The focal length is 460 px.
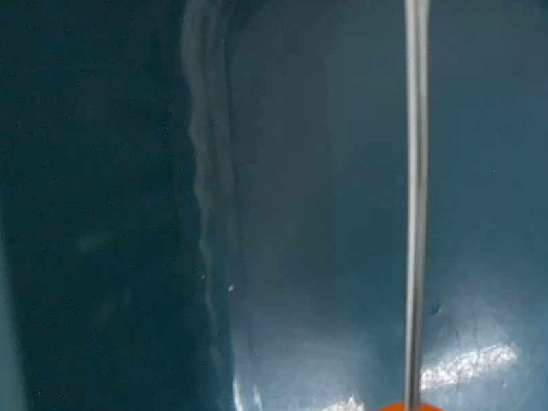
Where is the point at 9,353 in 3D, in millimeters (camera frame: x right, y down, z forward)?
(-45, 25, 97)

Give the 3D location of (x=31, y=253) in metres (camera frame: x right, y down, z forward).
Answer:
(-0.042, 0.009, 0.101)

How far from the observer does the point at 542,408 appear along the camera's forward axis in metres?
0.129

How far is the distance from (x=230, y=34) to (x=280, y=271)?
0.062 metres

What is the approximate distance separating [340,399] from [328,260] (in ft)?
0.138

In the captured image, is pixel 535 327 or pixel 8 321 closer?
pixel 8 321

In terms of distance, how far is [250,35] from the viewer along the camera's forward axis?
13.4 cm

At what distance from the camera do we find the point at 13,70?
9.7 cm

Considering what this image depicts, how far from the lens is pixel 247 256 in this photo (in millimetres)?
140

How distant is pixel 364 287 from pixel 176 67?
0.251 ft

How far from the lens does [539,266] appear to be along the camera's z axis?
0.410ft

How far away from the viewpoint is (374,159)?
0.132 metres

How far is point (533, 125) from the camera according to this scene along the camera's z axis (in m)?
0.122

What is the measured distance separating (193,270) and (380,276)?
0.177 feet

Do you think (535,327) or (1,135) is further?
(535,327)

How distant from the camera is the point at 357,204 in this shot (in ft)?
0.441

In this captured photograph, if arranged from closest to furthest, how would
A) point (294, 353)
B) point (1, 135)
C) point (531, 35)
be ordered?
point (1, 135), point (531, 35), point (294, 353)
